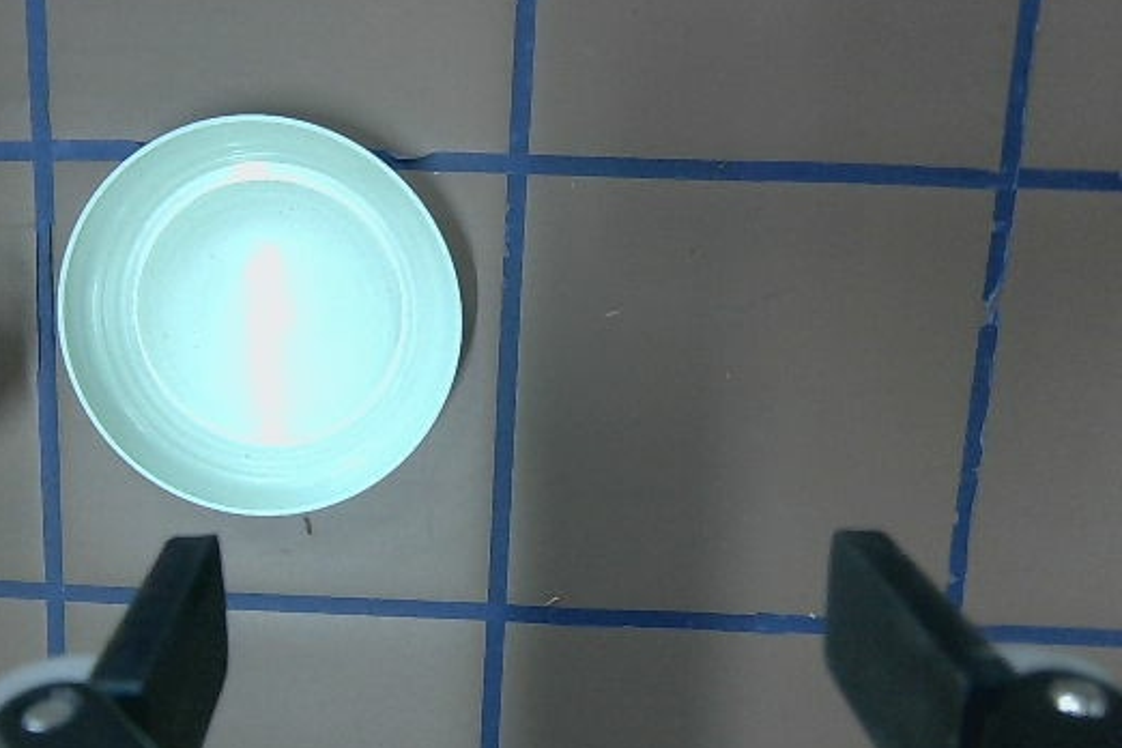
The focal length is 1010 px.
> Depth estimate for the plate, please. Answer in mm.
510 millimeters.
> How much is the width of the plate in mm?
197 millimeters.
